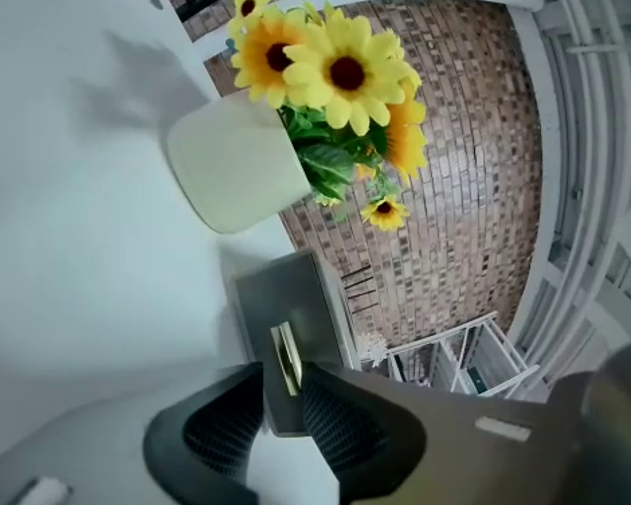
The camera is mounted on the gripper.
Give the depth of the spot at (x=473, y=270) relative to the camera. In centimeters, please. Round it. ~128 cm
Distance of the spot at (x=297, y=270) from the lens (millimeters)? ~116 mm
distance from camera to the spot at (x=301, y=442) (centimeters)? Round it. ~15 cm
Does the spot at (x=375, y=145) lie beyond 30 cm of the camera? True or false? false
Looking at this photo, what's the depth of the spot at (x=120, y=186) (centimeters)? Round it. ~7 cm
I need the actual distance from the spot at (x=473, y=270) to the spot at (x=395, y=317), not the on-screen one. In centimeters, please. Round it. ~65 cm
